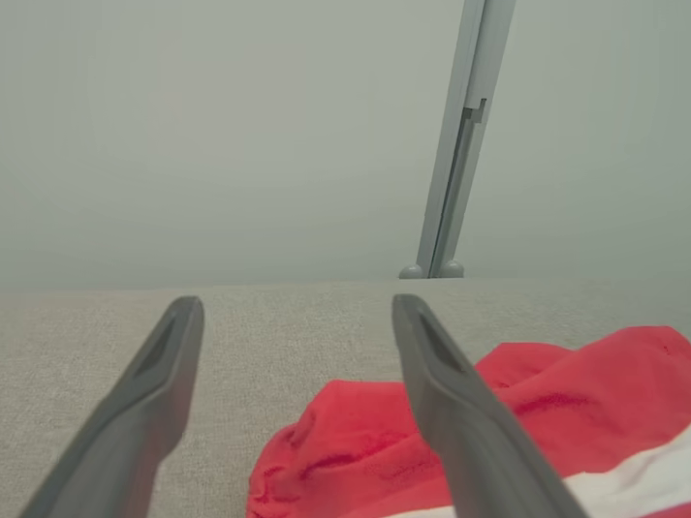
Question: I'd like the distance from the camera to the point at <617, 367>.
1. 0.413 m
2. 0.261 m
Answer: 2

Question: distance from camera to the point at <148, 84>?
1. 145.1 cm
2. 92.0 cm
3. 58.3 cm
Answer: 3

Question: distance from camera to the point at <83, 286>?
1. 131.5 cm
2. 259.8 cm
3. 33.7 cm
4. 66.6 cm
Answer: 4

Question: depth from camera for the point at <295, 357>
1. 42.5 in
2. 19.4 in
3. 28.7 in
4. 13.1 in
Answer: 4

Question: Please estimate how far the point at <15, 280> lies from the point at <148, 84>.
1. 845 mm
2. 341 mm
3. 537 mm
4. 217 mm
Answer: 2

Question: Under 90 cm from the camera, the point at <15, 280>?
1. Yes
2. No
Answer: 1

